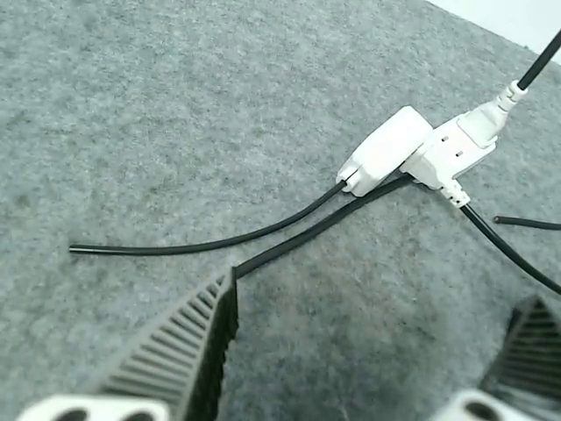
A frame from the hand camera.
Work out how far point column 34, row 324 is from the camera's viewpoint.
0.14 meters
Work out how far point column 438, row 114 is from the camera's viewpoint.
0.28 meters
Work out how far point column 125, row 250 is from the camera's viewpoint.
0.17 meters
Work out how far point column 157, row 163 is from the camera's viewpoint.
0.19 meters
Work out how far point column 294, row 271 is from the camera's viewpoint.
0.18 meters
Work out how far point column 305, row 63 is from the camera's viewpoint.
0.27 meters
